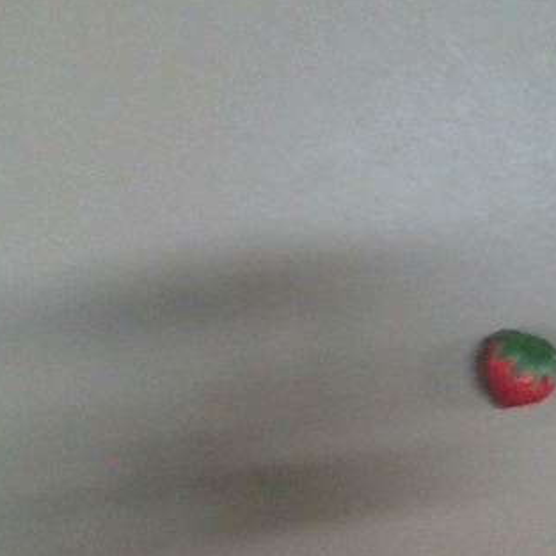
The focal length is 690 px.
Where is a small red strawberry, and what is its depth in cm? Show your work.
Location: (521, 370)
Opposite edges: (514, 330), (528, 403)
Span in the image = √((528 − 514)² + (403 − 330)²) = 74 px
Real span ≈ 3.2 cm
Depth = focal length × real span / span in the image = 690 × 3.2 / 74 = 29.8 cm
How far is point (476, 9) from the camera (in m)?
0.277
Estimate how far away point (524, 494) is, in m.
0.322
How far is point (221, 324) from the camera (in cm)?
30.6
